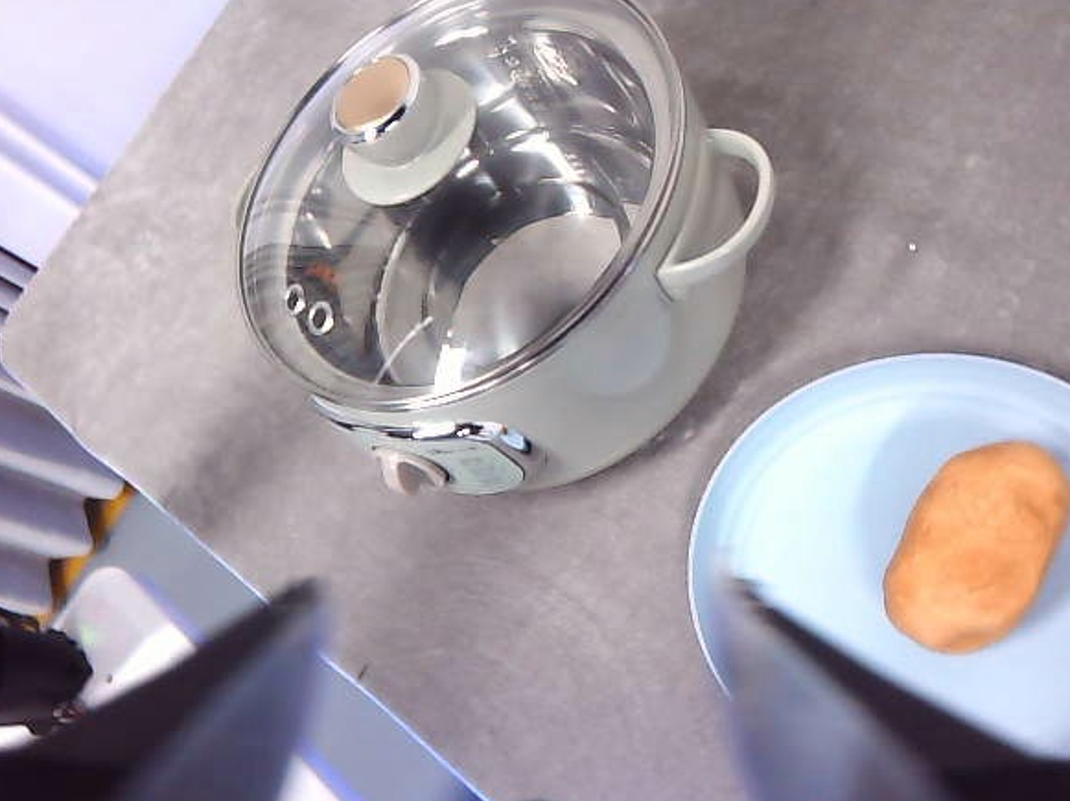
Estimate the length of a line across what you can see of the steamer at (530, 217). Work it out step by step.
True size ≈ 21.7 cm
Edge pixels: (319, 408), (683, 80)
Size in pixels = √((683 − 319)² + (408 − 80)²) = 490 px
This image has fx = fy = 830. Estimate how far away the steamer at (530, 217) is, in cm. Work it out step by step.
Distance = focal length × true size / size in pixels = 830 × 21.7 / 490 = 36.8 cm
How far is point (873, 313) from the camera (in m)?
0.43
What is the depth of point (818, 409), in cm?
40.4
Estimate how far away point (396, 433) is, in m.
0.38
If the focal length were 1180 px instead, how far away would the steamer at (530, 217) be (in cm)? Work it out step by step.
Distance = focal length × true size / size in pixels = 1180 × 21.7 / 490 = 52.3 cm
